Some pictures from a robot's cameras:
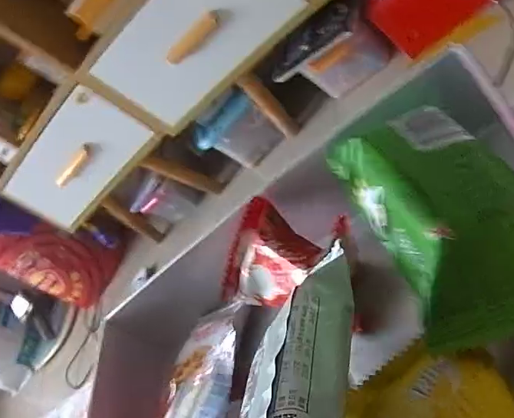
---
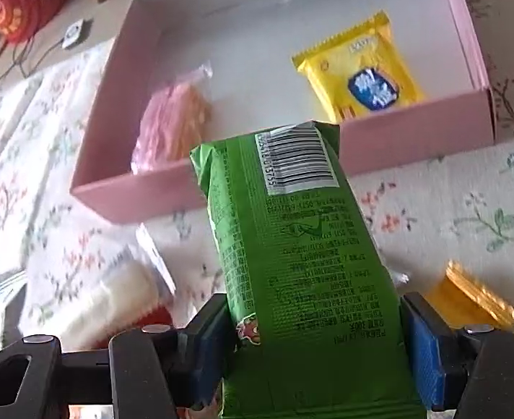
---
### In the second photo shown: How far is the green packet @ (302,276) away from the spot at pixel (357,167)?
17.5 centimeters

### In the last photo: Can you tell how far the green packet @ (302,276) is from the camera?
12.3 centimeters

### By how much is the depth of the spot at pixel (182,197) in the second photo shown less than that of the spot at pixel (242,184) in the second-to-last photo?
88.0 centimeters

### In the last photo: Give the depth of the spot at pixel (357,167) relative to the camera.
28.8 centimeters

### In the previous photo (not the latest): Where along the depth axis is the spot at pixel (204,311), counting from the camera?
31.9 centimeters

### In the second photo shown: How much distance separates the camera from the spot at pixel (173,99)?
35.1 centimeters

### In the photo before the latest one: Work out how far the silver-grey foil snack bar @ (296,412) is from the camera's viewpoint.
11.8 centimeters

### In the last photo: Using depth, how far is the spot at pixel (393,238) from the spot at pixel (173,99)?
17.4 centimeters

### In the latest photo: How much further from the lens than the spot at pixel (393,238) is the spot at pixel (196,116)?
9.0 centimeters

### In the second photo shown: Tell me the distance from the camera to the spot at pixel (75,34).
129.2 centimeters

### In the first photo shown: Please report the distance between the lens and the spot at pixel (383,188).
19.6 centimeters

